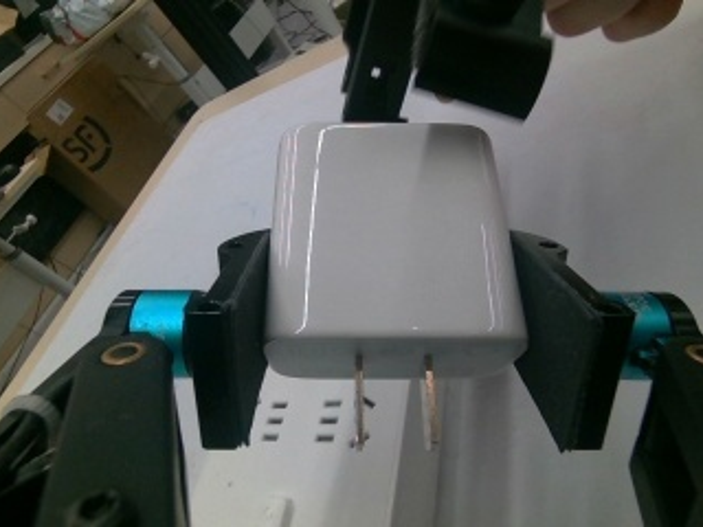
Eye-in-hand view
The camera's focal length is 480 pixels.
1. Point to the glossy white plastic charger block, then give the depth in mm. (Use 'none' if it's out of view.)
(392, 240), 93 millimetres
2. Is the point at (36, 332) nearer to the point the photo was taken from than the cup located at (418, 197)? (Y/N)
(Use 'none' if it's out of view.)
none
3. Looking at this photo, is the point at (209, 233) farther from the camera than the point at (154, 80)? (Y/N)
N.
